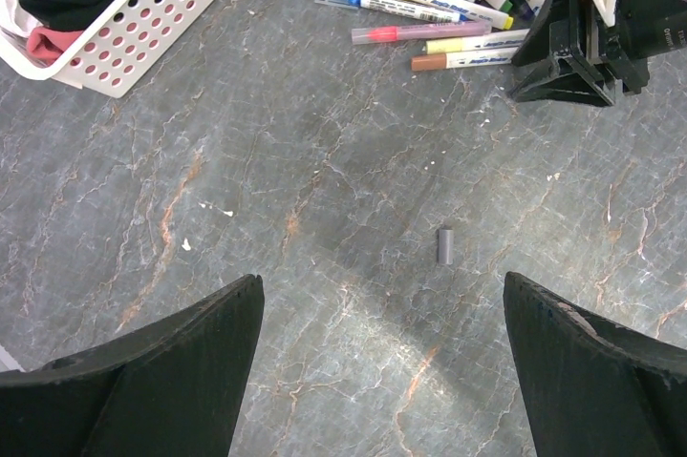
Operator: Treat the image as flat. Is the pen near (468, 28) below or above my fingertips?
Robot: Above.
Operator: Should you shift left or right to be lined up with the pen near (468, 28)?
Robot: Right.
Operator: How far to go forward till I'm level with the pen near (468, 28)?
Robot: 27.0 centimeters.
